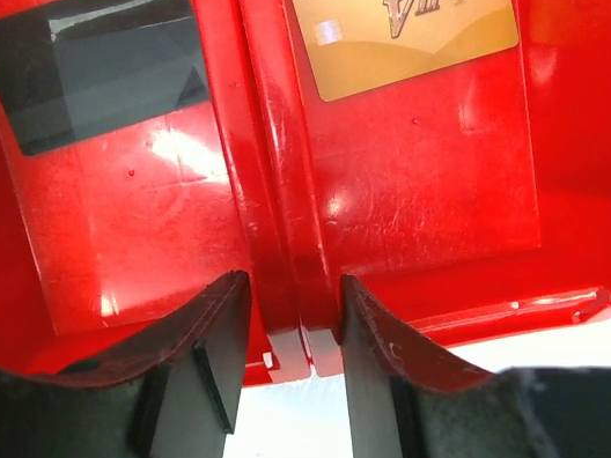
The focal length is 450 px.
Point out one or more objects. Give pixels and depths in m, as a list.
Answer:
- black card [93,58]: 0.182 m
- gold VIP card [399,20]: 0.184 m
- red bin [428,192]: 0.199 m

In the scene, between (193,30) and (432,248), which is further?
(432,248)

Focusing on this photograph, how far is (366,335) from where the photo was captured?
0.091 metres

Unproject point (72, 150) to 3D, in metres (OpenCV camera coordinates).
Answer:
(-0.098, -0.033, 0.189)

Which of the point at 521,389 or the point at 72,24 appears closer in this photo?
the point at 521,389

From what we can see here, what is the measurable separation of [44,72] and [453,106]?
6.65 inches

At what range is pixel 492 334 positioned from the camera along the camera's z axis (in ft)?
0.581

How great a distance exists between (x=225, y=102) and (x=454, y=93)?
11.5cm

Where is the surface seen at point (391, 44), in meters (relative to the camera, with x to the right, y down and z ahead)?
(0.035, -0.076, 0.186)

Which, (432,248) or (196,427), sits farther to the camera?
(432,248)

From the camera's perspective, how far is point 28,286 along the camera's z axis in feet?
0.621

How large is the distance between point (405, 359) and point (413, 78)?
143 mm

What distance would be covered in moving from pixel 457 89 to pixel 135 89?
0.438 feet

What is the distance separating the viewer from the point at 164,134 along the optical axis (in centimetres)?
18.9

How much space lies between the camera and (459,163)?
0.648ft

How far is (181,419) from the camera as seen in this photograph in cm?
7.6

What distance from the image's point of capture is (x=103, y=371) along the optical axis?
2.67 inches

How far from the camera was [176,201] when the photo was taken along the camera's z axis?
19.4 centimetres
